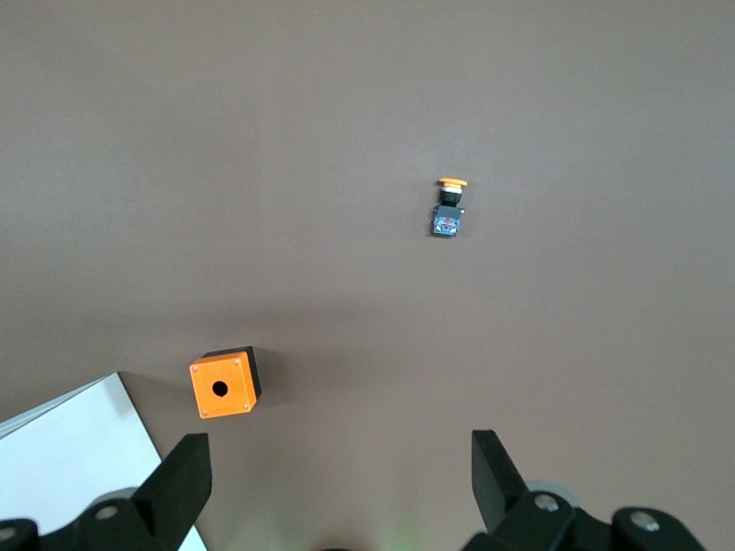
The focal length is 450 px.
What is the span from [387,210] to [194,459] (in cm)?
52.9

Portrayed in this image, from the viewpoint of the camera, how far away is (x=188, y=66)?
2.025 feet

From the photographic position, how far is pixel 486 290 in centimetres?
64.8

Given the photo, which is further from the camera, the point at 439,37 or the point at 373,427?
the point at 373,427

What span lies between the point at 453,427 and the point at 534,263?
27.5 centimetres

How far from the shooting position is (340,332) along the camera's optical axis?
2.163ft

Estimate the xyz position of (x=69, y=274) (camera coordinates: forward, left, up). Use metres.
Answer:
(0.656, 0.448, 0.004)

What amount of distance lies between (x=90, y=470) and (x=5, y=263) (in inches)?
13.62

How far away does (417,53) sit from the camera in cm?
61.0

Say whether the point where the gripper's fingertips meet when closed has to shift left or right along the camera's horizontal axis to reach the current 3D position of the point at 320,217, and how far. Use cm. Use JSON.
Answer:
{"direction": "left", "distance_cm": 6.0}

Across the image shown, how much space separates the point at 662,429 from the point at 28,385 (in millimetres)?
971

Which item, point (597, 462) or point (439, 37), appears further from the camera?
point (597, 462)

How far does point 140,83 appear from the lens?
0.62 metres

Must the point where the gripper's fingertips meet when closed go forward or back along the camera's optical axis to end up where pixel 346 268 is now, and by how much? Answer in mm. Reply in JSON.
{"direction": "forward", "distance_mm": 484}

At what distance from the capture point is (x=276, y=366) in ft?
2.19

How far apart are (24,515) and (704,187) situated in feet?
3.00

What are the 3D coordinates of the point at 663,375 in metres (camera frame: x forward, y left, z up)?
(0.659, -0.438, -0.148)

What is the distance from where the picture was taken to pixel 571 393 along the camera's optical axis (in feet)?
2.18

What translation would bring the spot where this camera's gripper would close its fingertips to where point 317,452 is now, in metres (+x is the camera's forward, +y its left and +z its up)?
(0.519, 0.070, -0.211)

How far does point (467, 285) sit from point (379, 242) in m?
0.14

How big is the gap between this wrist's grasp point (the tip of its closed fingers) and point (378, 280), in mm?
489

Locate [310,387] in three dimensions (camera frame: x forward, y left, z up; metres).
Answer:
(0.670, 0.090, -0.166)

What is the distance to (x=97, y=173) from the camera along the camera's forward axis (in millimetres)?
638

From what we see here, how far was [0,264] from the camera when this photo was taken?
656mm

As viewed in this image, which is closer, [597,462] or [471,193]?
[471,193]
